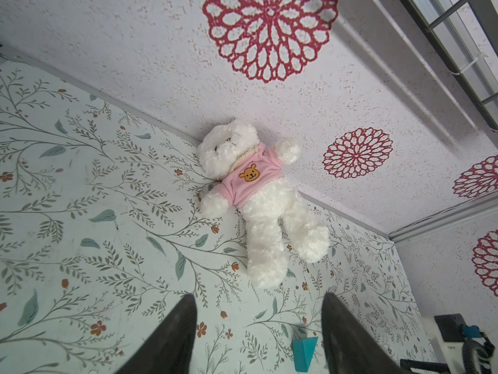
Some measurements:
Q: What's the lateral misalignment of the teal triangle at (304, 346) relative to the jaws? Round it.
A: 0.07 m to the right
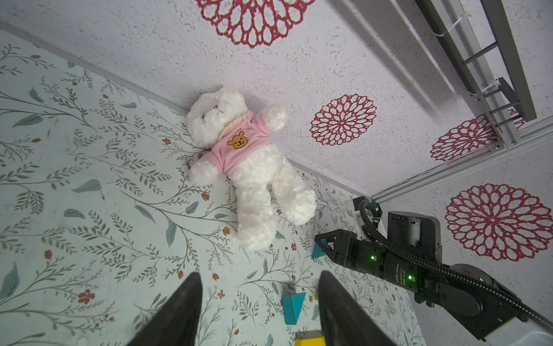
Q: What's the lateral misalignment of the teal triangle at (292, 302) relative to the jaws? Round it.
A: 0.05 m to the right
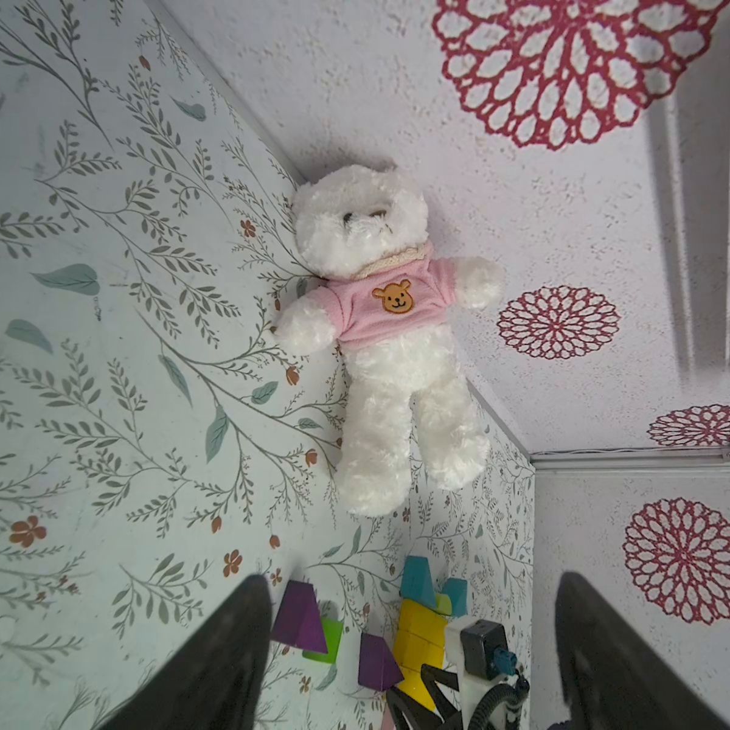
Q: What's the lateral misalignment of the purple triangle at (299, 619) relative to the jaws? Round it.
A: 0.09 m to the left
